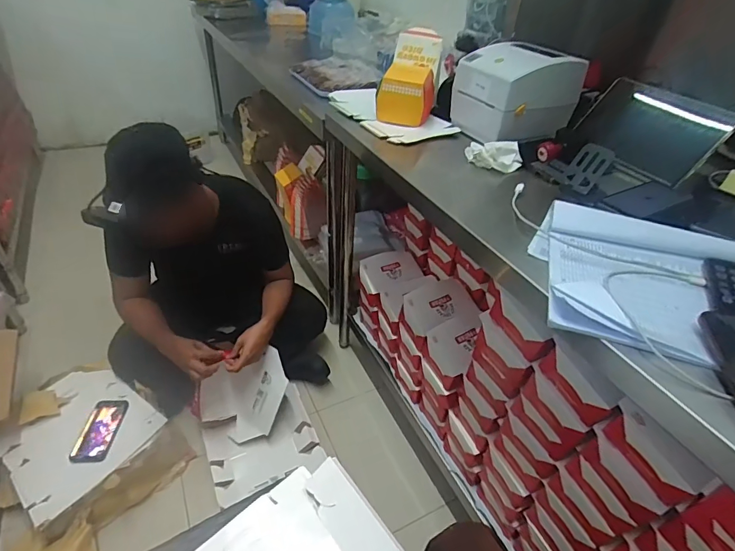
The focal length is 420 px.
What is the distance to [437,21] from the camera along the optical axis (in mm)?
1427

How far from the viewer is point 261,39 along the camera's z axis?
2030mm

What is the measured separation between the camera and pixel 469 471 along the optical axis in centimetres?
95.3

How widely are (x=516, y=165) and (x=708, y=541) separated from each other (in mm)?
610

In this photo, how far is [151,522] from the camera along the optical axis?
3.383ft

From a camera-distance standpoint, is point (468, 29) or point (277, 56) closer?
point (468, 29)

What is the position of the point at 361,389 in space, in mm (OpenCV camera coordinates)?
(-21, 375, 1367)

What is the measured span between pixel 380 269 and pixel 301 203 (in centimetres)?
56.2

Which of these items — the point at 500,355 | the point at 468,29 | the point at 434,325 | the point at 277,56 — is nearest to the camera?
the point at 500,355

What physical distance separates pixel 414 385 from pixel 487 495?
11.66 inches

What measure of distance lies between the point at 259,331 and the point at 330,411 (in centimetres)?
36.0

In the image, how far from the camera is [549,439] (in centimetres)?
69.1

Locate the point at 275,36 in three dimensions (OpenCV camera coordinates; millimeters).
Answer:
(-439, -1147, 2008)

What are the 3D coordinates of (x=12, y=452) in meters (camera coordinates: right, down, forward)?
(-0.840, 0.420, 0.991)

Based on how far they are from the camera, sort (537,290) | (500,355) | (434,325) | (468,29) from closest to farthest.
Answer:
(537,290)
(500,355)
(434,325)
(468,29)

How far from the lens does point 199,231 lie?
1.162m

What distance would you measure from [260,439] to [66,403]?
50.7 centimetres

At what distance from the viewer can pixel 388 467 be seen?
3.828ft

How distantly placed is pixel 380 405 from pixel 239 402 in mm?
429

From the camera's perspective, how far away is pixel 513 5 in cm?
101.7

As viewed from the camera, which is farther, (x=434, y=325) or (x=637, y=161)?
(x=637, y=161)

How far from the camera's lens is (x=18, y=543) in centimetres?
97.6

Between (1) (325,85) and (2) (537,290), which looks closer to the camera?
(2) (537,290)
